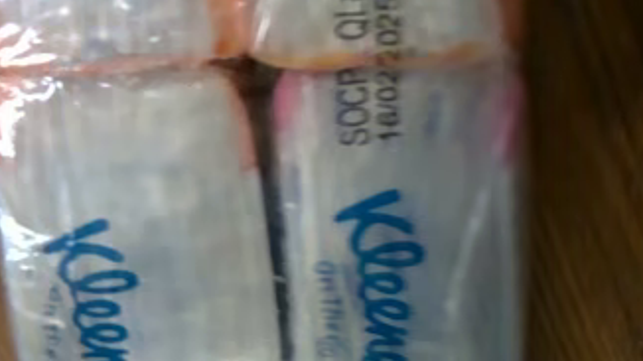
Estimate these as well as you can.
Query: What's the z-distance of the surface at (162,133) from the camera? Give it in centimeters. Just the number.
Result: 7.3
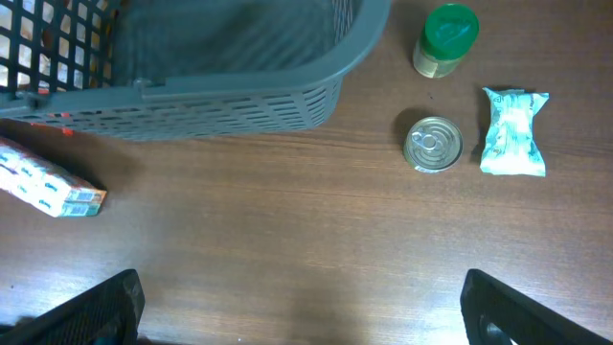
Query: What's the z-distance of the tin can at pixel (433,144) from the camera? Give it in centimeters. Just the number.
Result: 43.0
